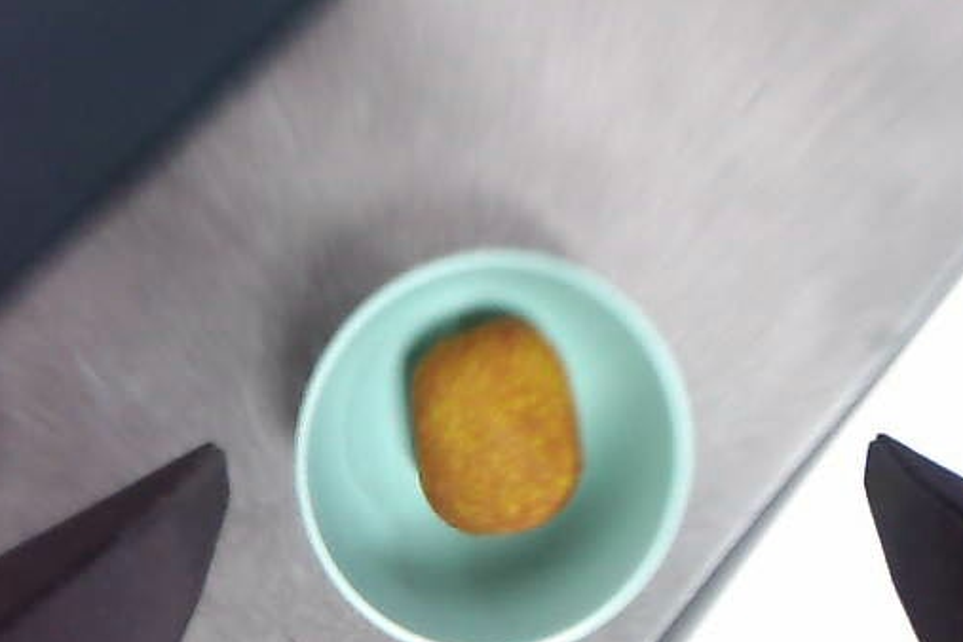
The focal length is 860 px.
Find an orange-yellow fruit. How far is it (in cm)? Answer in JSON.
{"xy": [496, 426], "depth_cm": 28.2}
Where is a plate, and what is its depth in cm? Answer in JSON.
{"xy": [116, 8], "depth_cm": 32.2}
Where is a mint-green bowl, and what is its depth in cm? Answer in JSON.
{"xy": [356, 528], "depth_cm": 28.3}
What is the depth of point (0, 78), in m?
0.313
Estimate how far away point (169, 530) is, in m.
0.105
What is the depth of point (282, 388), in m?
0.317
